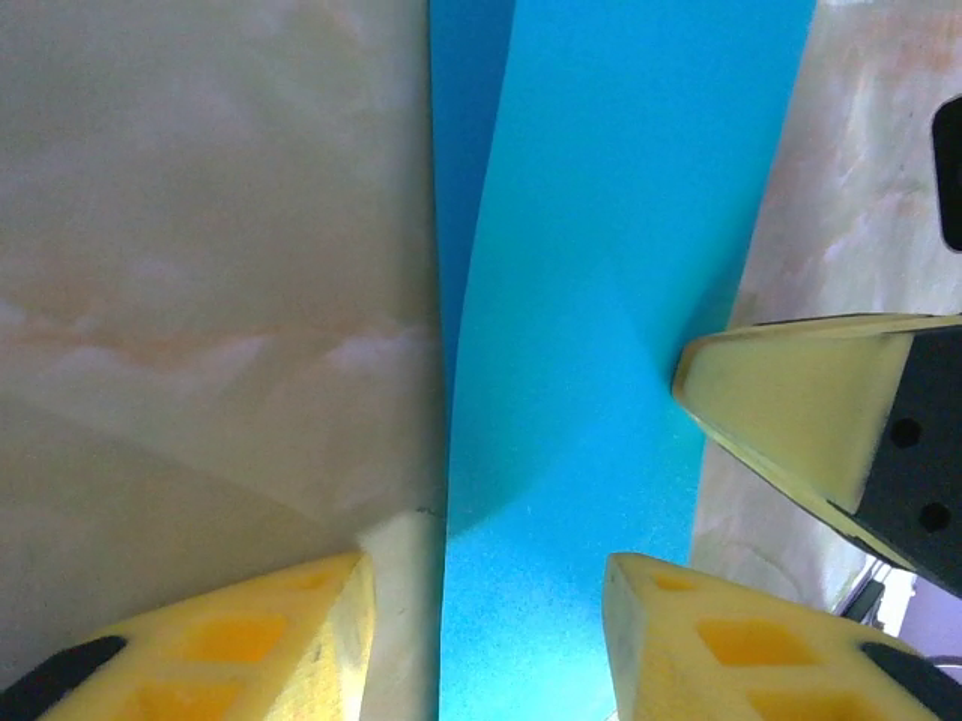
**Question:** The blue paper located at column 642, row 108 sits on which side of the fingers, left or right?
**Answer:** Right.

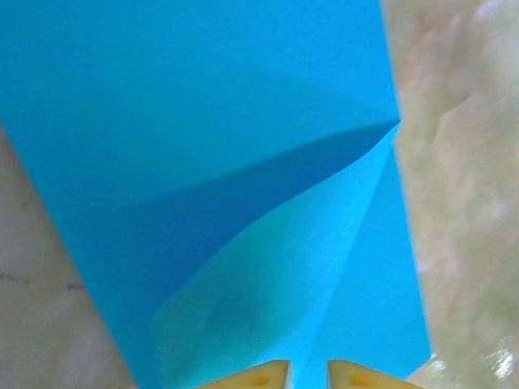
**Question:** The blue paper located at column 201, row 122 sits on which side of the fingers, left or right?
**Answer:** Left.

